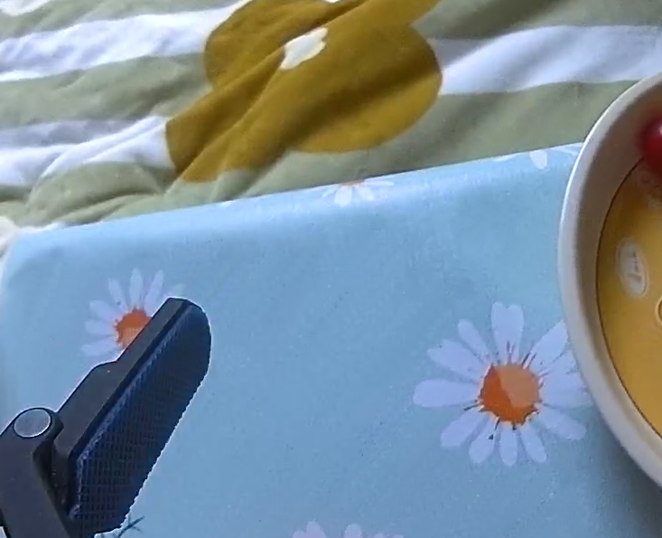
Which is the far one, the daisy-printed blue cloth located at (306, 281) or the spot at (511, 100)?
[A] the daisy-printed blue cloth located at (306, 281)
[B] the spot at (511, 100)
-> B
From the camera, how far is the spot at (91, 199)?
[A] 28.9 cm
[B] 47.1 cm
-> B
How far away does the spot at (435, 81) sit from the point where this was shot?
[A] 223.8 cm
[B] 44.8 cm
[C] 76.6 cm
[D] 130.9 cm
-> B
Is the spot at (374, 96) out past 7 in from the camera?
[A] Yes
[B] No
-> A
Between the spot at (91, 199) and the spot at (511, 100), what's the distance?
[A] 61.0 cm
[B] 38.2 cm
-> B
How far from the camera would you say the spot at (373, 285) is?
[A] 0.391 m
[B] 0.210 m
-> B
